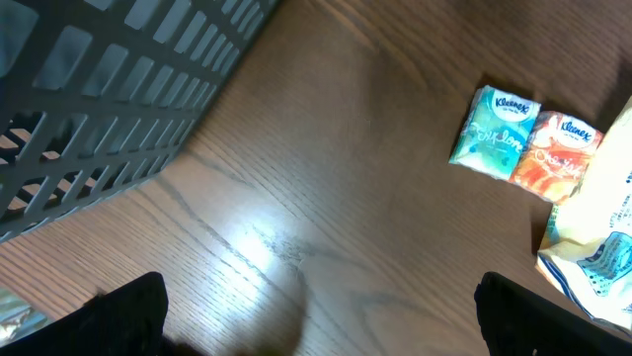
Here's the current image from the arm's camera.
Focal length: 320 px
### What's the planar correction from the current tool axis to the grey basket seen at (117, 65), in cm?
9.5 cm left, 5.4 cm up.

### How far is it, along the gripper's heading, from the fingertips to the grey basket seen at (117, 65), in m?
0.089 m.

